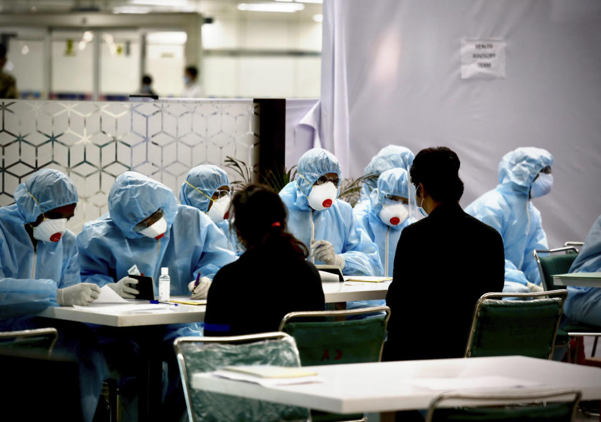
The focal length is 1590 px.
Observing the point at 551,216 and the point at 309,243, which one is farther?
the point at 551,216

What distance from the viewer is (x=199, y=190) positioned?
32.6 ft

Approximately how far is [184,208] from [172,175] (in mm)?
2798

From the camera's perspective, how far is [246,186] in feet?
18.6

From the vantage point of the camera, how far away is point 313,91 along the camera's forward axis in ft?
48.1

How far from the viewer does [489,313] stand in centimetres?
623

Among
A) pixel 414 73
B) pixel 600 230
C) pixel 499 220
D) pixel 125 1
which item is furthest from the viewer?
pixel 414 73

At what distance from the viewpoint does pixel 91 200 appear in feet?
34.5

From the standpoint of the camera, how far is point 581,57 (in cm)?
1500

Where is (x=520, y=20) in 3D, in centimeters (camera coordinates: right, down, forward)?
(205, -177, 1487)

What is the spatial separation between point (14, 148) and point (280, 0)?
247 inches

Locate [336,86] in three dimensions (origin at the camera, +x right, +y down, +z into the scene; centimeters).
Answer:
(32, -110, 1406)

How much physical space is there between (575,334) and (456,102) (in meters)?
6.08

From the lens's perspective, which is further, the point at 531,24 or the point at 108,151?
the point at 531,24

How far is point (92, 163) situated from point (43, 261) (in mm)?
2916

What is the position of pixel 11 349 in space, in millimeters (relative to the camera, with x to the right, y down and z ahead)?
(-930, 446, 5129)

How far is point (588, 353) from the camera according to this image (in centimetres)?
1412

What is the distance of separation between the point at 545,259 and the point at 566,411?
6.13 metres

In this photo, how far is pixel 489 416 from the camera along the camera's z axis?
3750 mm

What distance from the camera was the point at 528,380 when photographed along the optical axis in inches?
169

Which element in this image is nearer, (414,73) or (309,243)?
(309,243)

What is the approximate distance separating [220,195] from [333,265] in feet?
3.67

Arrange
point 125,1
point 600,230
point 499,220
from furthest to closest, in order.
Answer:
point 499,220 → point 600,230 → point 125,1
